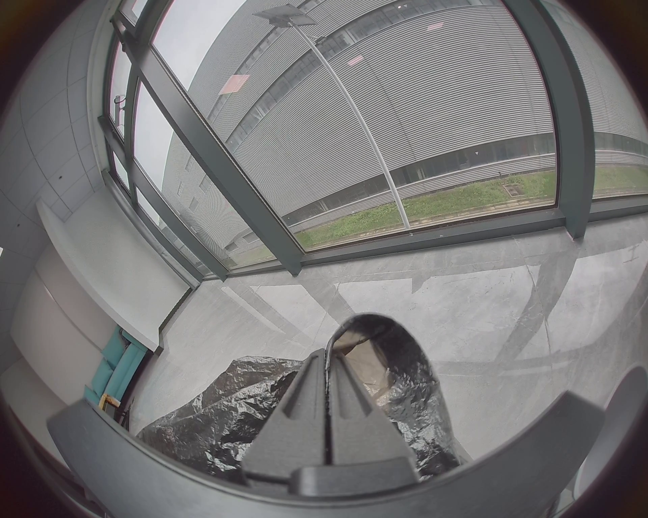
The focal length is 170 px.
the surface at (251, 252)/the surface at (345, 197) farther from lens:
the surface at (251, 252)
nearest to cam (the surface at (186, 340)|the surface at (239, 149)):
the surface at (239, 149)
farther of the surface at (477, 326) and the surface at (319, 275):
the surface at (319, 275)
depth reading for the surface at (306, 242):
45 inches
